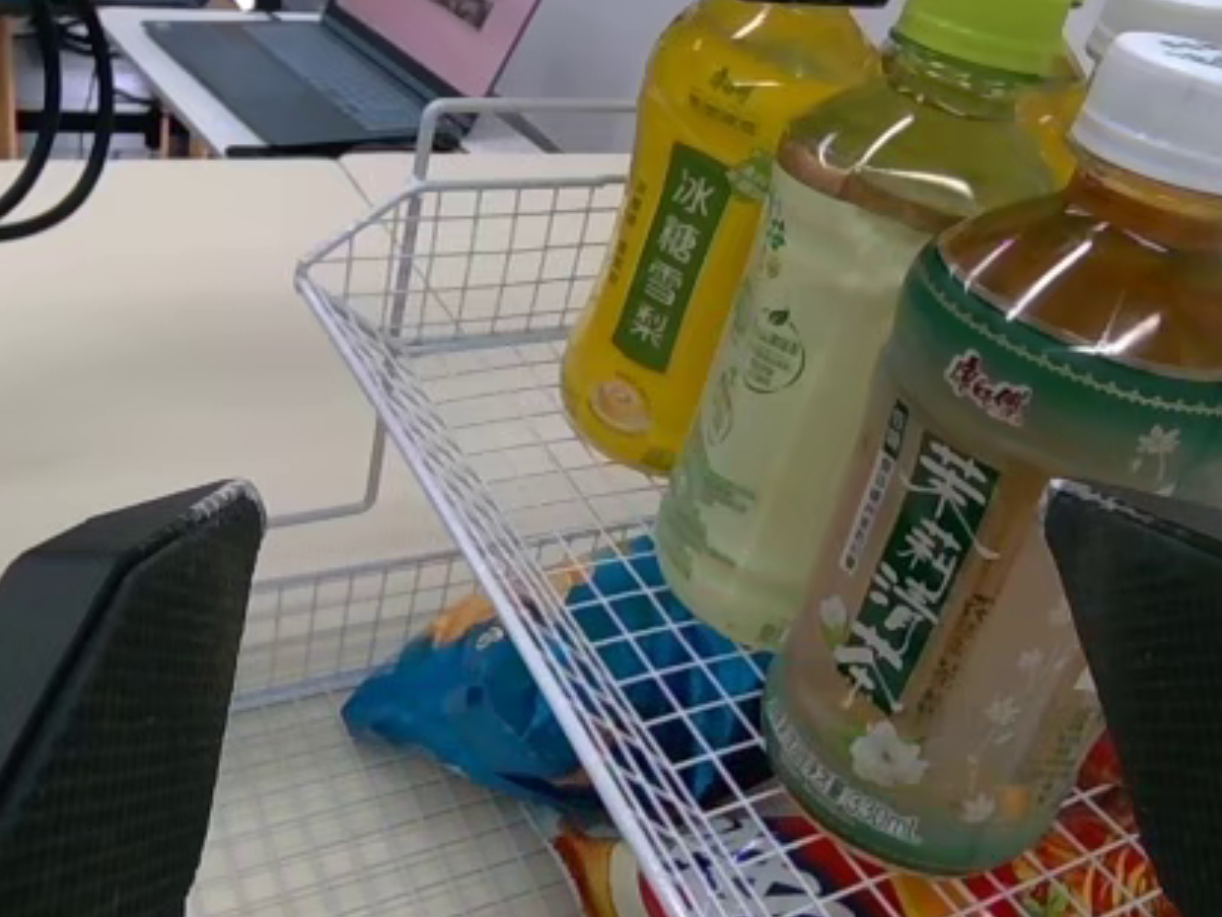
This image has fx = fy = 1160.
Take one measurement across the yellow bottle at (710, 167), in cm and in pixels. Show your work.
Actual span: about 12.4 cm
Endpoints: (578, 427), (792, 8)
Apparent span = sqrt((792 - 578)^2 + (427 - 8)^2) = 470 px
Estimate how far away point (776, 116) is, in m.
0.265
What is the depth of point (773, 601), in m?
0.271
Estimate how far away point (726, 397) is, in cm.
27.0
